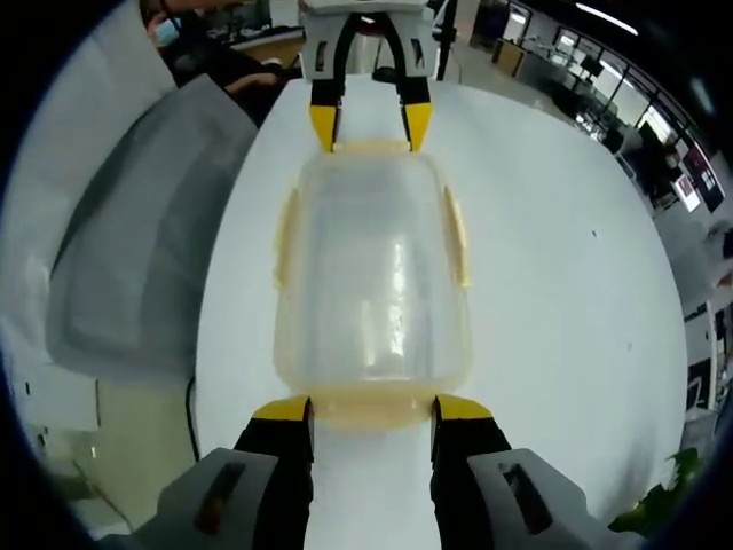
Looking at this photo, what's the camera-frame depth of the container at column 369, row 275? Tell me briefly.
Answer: About 20.7 cm.
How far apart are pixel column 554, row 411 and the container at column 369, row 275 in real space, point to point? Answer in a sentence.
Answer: My estimate is 26.4 cm.
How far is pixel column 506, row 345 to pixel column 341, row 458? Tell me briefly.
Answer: 19.6 cm or so.
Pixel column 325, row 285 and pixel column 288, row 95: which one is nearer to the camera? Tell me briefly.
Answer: Pixel column 325, row 285, it seems.
